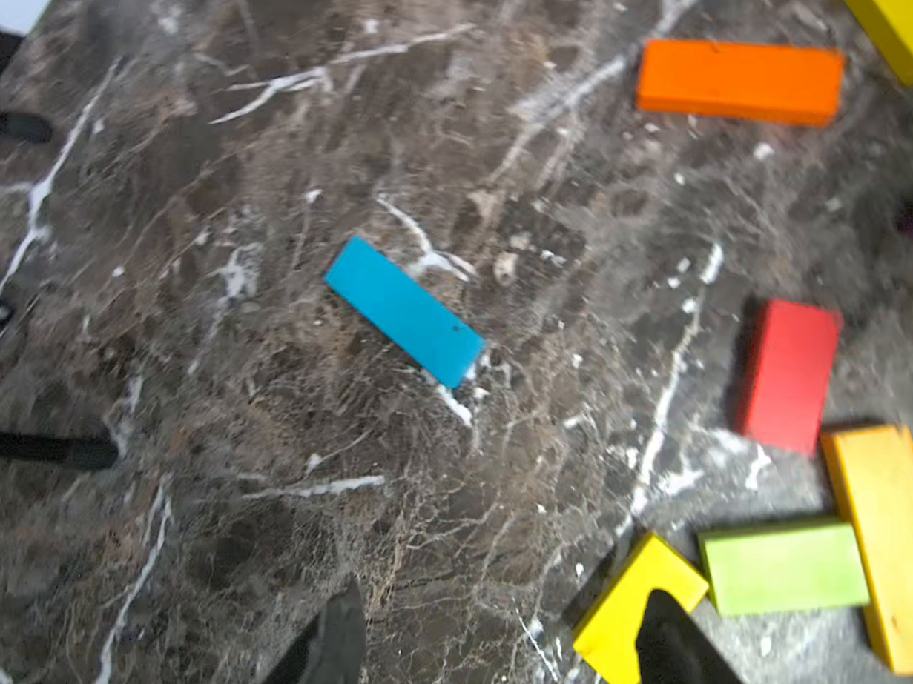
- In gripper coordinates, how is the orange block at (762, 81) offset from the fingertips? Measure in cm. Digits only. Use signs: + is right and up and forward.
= 12.9, 8.0, 19.8
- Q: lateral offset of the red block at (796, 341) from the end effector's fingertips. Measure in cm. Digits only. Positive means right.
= 13.5
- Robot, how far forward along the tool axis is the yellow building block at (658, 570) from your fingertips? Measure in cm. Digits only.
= 9.0
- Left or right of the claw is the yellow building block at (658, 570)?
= right
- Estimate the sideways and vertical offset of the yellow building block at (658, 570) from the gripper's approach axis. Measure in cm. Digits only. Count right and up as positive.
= 7.5, -10.1
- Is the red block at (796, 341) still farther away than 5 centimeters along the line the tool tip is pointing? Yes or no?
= Yes
